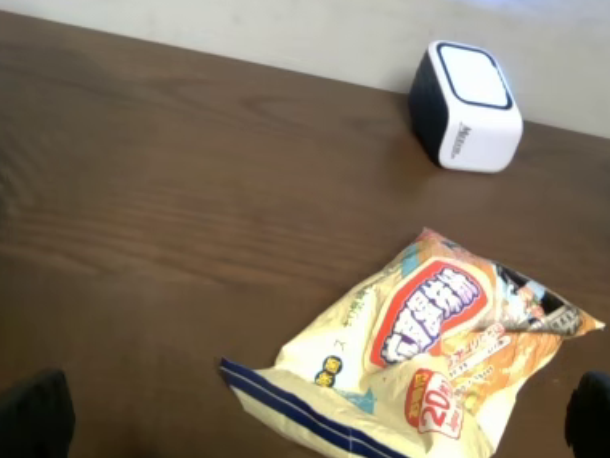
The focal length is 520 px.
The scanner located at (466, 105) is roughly 0.113 meters across.
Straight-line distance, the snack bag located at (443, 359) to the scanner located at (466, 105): 0.290 meters.
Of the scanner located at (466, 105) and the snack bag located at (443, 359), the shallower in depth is the snack bag.
